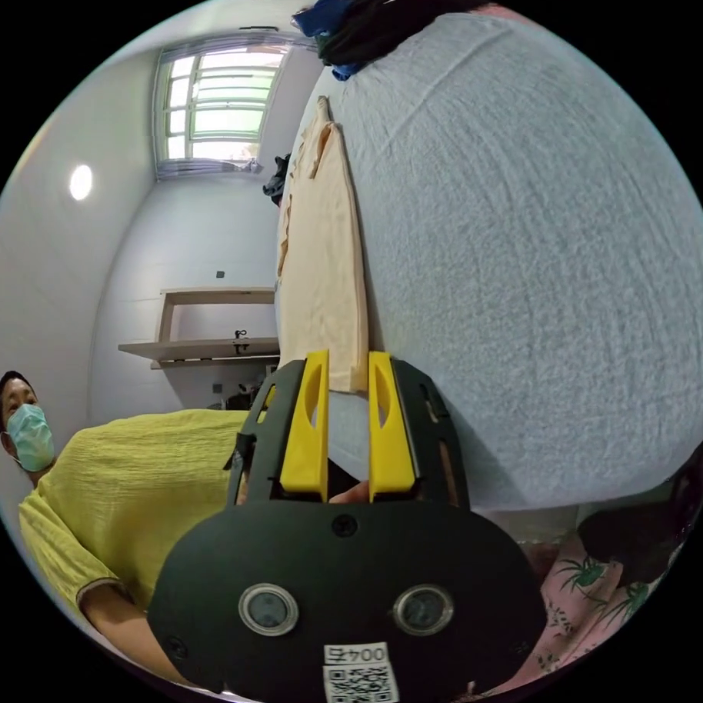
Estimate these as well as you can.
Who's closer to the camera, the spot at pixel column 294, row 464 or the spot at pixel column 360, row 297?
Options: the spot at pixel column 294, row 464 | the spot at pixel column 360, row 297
the spot at pixel column 294, row 464
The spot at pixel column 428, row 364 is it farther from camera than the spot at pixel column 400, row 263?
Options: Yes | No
No
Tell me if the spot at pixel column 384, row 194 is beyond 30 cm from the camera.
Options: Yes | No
No
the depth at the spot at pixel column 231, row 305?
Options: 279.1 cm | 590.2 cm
279.1 cm
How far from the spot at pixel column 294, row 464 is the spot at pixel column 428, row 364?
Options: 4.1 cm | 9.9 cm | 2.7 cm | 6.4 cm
9.9 cm
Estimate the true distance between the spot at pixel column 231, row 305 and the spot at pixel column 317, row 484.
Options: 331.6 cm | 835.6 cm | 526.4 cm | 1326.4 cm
331.6 cm
